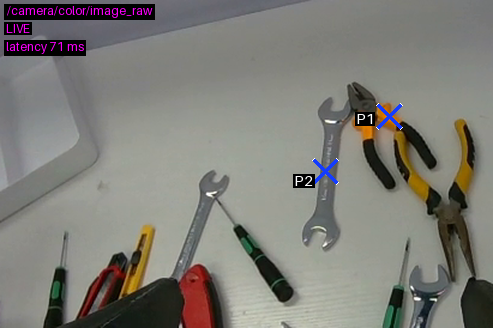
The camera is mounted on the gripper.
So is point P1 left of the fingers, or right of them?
right
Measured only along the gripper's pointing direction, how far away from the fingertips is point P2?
27.3 cm
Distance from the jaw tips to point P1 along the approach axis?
31.6 cm
